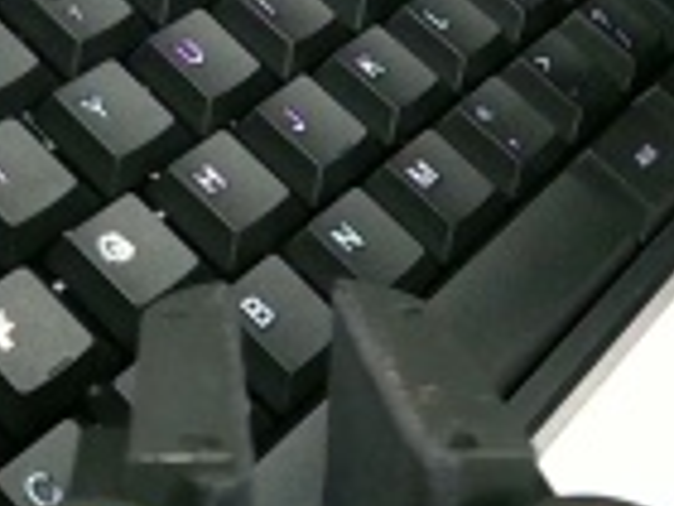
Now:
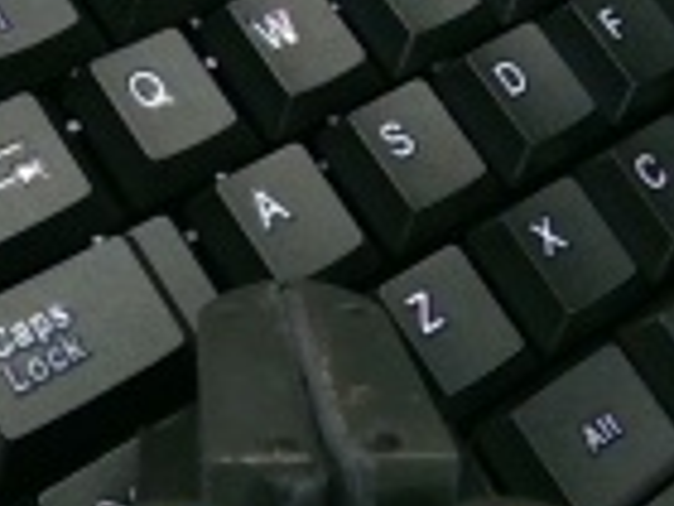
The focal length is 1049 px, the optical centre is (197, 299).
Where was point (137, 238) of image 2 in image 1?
out of view
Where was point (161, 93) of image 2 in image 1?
out of view
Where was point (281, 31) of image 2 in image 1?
out of view
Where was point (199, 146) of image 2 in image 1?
out of view
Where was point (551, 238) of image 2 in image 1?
out of view
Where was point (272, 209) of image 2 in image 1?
out of view
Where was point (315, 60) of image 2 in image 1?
out of view
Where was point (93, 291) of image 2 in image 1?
out of view
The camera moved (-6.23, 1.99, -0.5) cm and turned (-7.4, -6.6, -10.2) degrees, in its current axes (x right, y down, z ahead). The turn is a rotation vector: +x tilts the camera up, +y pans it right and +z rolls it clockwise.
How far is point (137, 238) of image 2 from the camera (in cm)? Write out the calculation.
Same point in image 1: out of view, so can't triangulate
Depth by eye ≈ 11.4 cm
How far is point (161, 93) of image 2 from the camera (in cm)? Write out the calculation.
Same point in image 1: out of view, so can't triangulate
Depth by eye ≈ 11.8 cm
